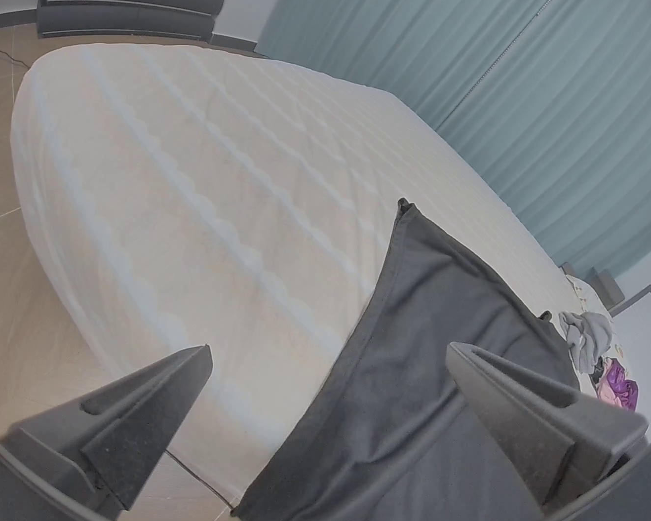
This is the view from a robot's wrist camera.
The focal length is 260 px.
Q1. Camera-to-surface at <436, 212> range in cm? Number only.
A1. 45.6

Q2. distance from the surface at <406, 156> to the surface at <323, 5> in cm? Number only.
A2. 176.1

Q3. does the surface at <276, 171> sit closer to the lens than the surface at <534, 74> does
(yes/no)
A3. Yes.

